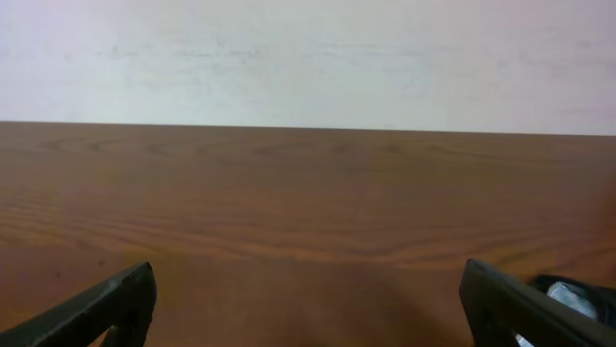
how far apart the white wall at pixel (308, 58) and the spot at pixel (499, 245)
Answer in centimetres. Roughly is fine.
41 centimetres

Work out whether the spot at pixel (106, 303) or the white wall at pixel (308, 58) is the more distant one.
The white wall at pixel (308, 58)

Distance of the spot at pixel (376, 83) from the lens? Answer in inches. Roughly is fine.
22 inches

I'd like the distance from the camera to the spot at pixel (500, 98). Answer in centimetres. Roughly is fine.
55 centimetres

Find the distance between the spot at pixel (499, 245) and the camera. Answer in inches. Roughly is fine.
13 inches

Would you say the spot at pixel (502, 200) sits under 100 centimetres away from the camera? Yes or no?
Yes

